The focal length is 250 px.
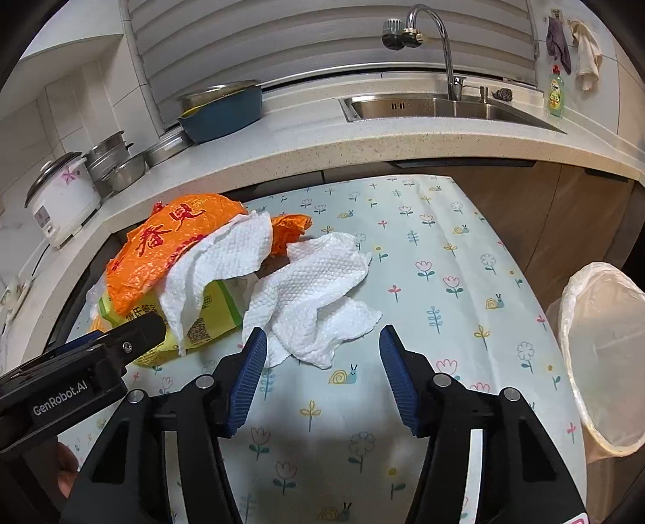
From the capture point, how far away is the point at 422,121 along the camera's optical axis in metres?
0.350

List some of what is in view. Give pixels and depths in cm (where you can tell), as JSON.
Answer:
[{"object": "flower-printed tablecloth", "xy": [423, 241], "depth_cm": 24.0}, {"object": "pale translucent bag", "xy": [605, 355]}]

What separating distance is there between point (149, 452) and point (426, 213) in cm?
31.0

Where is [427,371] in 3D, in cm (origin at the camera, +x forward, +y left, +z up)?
(8.3, -3.9, -3.8)

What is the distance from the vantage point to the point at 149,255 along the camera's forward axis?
158 millimetres

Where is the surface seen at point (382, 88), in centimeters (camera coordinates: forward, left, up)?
(67.9, -20.1, 63.4)

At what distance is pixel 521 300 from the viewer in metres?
0.165

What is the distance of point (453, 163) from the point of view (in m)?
0.334

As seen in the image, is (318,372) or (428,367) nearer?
(428,367)

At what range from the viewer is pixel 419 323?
17.9 cm

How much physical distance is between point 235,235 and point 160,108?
3.464 feet

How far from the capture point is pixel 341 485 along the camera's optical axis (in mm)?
109

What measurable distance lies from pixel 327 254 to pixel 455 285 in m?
0.114

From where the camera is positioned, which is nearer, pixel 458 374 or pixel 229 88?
pixel 458 374

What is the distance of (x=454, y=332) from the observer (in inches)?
6.54

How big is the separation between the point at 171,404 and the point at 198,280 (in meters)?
0.100

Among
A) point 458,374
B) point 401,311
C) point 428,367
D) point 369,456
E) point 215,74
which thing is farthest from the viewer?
point 215,74

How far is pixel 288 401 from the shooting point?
0.157 m
